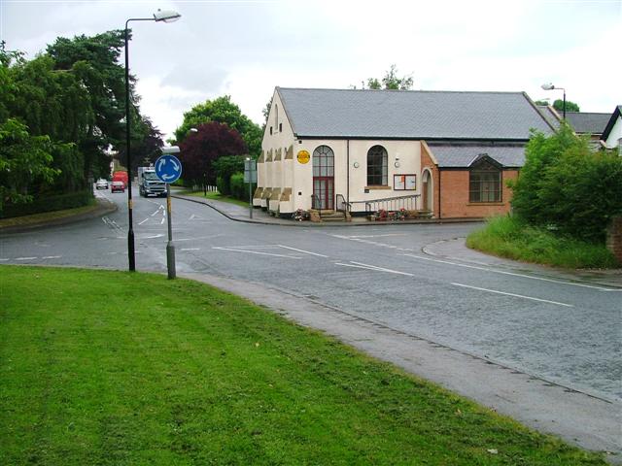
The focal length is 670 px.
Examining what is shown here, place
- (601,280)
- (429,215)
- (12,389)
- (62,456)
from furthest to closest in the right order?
(429,215)
(601,280)
(12,389)
(62,456)

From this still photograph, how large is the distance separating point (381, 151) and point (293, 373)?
39.4 m

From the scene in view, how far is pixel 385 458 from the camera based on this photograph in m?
5.09

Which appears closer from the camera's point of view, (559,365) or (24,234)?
(559,365)

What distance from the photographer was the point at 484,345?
32.4 ft

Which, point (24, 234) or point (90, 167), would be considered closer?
point (24, 234)

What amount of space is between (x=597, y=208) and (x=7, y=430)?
61.7ft

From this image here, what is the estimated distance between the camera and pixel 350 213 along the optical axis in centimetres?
4459

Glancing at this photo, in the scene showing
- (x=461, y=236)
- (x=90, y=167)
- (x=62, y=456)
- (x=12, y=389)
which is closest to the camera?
(x=62, y=456)

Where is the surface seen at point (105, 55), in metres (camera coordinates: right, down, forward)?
(-16.70, -14.41, 54.81)

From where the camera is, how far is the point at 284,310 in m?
12.7

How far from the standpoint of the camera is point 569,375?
323 inches

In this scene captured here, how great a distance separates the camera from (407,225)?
129 ft

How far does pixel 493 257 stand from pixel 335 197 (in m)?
23.2

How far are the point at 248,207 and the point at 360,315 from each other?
4298 cm

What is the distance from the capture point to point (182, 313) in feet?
37.4

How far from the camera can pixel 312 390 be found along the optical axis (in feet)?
22.4

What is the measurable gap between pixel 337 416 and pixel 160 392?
1821 millimetres

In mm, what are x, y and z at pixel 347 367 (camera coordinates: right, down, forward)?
(426, 1574, 7887)

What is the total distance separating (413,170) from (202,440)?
137ft

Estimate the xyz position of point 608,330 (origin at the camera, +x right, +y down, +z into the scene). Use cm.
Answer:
(473, 155, 1071)

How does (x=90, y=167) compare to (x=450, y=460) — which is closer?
(x=450, y=460)

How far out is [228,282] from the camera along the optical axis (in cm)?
1664
